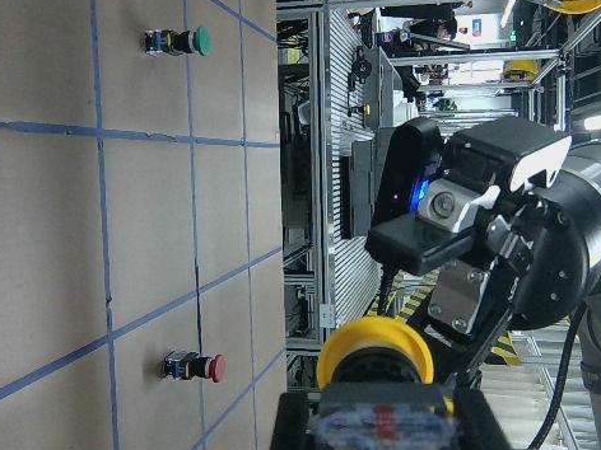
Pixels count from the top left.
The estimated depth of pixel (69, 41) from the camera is 64 cm.
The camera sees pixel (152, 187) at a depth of 81 cm.
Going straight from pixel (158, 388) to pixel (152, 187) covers 28 cm.
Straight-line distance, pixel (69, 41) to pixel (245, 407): 78 cm.
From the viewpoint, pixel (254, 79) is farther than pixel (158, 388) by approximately 37 cm.
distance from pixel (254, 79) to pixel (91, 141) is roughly 59 cm
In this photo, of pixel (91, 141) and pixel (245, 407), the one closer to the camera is pixel (91, 141).
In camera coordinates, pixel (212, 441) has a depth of 102 cm.
